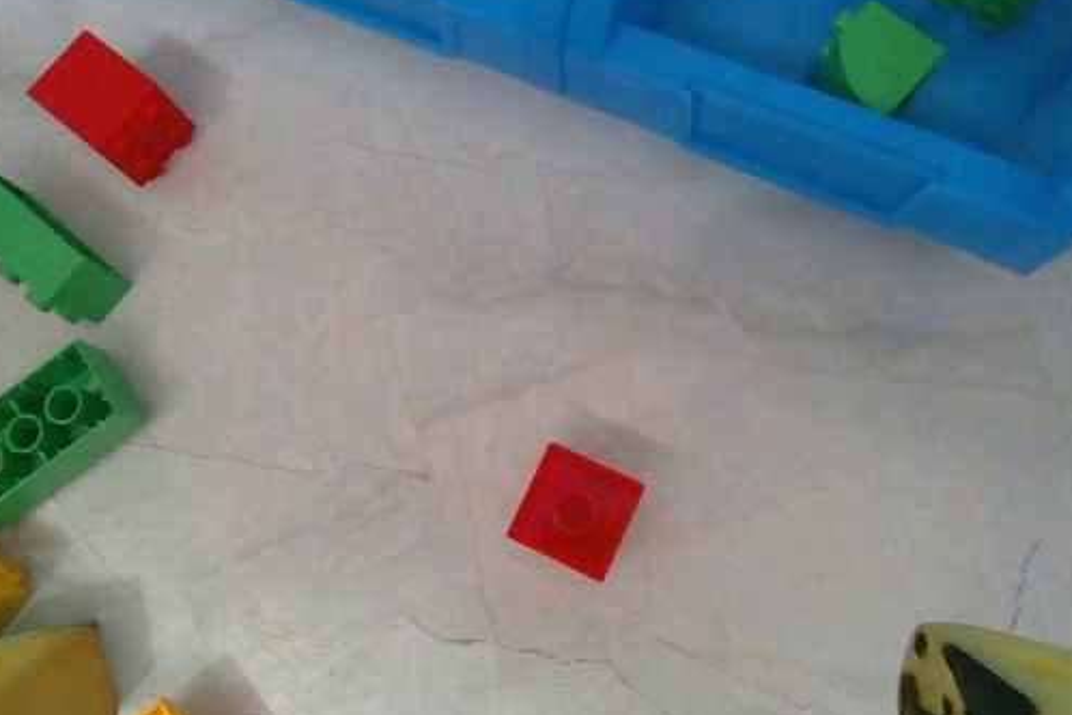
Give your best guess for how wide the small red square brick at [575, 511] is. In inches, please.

1.2

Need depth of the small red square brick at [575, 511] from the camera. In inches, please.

10.0

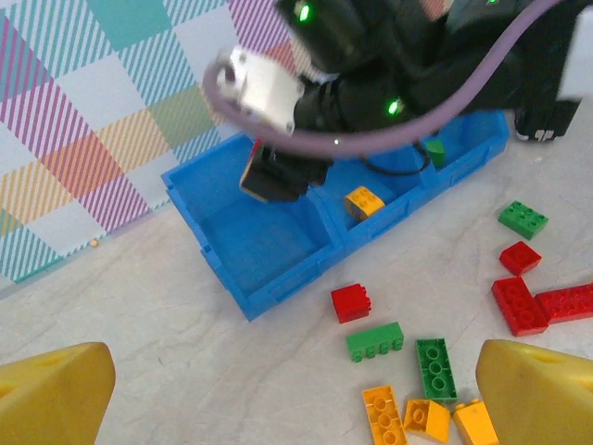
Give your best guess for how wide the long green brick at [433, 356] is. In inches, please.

1.2

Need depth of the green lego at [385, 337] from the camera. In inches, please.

16.1

